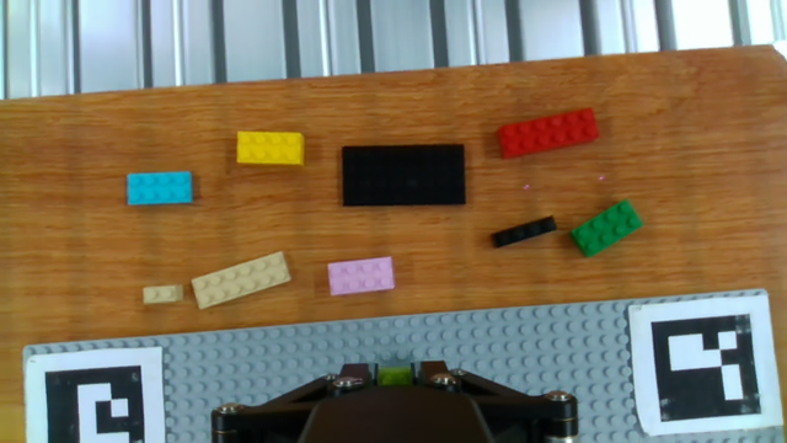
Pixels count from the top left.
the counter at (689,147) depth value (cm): 29.3
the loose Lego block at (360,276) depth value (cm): 28.2
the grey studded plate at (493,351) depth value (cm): 28.4
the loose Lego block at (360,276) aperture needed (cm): 1.6
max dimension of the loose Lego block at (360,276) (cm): 3.3
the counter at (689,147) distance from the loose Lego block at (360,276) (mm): 185
